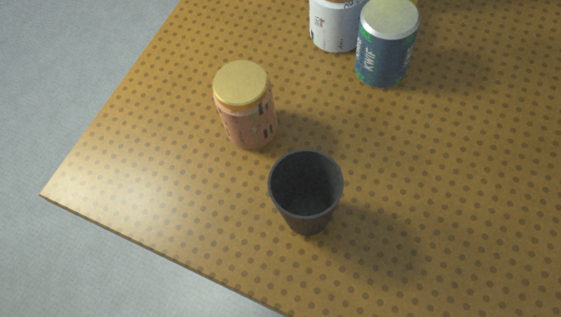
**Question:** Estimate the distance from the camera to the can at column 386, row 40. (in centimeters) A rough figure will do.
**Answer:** 54 cm

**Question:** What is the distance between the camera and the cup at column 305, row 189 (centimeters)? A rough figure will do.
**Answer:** 55 cm

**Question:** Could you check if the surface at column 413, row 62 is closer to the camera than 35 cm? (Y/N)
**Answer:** N

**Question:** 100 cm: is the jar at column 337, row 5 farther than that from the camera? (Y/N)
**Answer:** N

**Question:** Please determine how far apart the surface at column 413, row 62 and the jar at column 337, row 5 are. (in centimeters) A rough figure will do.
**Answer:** 15 cm

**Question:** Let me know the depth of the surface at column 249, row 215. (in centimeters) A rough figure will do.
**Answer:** 56 cm

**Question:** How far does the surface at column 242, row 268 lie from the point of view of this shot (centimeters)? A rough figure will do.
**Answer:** 53 cm

